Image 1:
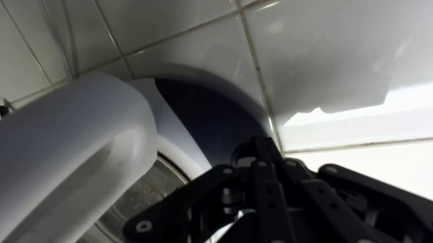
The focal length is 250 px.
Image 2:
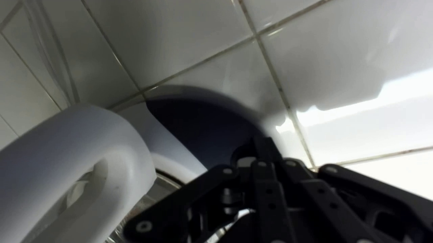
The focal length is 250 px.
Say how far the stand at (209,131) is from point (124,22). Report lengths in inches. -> About 4.2 in.
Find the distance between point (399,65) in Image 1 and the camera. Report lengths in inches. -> About 5.6 in.
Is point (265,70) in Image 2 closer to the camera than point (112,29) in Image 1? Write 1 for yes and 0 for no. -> 1
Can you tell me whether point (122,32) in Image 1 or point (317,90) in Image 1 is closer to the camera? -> Point (317,90) in Image 1.
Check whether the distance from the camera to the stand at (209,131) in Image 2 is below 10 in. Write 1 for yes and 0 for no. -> 1
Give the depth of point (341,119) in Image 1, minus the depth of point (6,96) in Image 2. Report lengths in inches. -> -4.7 in.
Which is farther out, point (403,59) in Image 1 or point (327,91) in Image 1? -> Point (327,91) in Image 1.
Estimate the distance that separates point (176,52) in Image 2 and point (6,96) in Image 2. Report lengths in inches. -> About 9.5 in.
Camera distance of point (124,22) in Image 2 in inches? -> About 7.3 in.
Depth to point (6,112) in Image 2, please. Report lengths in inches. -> About 12.0 in.
